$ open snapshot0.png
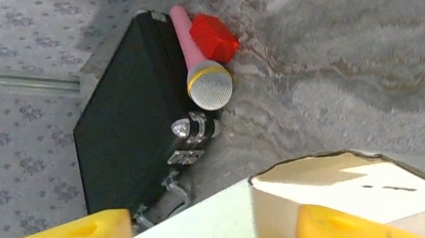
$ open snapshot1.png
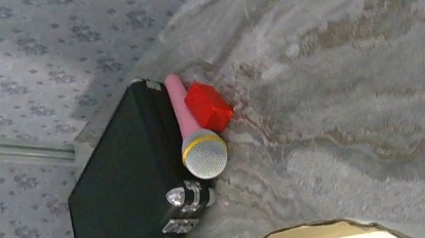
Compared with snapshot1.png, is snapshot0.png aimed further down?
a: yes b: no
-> a
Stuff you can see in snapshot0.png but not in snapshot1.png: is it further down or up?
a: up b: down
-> b
